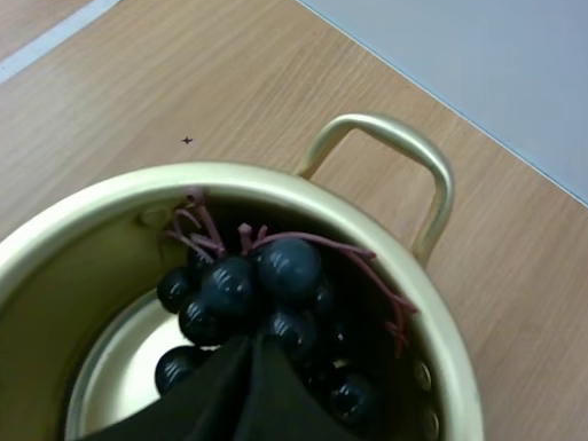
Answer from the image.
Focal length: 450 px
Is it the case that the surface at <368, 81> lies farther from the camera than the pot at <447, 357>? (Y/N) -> Y
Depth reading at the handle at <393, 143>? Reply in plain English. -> 5.5 inches from the camera.
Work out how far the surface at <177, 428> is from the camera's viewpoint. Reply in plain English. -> I'd say 2.5 inches.
